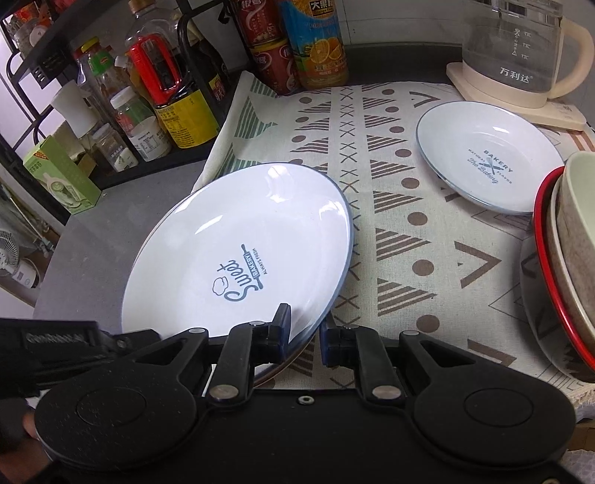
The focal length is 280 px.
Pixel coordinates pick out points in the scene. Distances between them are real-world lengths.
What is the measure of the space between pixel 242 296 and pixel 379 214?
132 millimetres

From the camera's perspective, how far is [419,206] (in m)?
0.23

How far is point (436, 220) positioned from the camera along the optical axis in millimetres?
217

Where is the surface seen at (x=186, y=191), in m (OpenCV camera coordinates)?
(-0.151, -0.069, 0.326)

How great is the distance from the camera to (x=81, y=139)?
326mm

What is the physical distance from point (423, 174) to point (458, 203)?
4.7cm

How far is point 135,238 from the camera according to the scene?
30.7cm

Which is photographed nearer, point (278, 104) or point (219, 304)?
point (219, 304)

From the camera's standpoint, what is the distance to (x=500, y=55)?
20.4 cm

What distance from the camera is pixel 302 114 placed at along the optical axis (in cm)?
34.8

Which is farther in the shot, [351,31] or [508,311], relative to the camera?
[351,31]

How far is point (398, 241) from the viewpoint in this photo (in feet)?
0.71

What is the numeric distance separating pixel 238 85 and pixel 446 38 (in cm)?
35.7

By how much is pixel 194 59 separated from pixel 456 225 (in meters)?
0.30

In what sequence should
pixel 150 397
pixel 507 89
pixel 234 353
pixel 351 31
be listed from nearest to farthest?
pixel 150 397, pixel 234 353, pixel 507 89, pixel 351 31

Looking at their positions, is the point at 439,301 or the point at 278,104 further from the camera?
the point at 278,104

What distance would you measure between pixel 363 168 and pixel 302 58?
0.681ft

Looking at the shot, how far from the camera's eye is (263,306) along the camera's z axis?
177mm

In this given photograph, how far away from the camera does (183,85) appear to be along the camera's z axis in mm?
267

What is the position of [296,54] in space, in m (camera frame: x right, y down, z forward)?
(-0.012, -0.272, 0.329)

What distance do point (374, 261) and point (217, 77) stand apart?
0.29 metres

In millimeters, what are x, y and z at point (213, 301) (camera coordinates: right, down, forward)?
(-67, 41, 191)

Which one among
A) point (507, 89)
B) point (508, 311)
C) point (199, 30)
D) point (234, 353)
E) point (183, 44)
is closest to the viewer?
point (234, 353)
